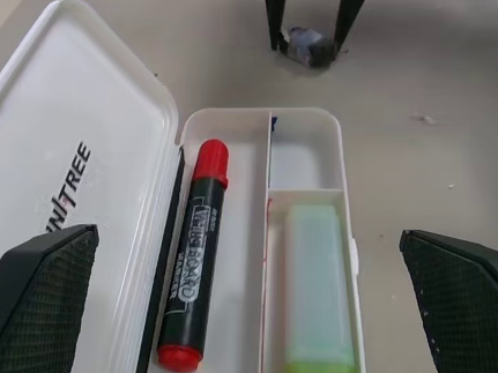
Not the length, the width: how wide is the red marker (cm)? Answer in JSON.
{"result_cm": 1.7}
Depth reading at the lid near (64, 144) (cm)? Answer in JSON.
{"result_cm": 18.7}
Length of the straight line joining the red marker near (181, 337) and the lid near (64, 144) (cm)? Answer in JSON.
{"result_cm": 9.1}
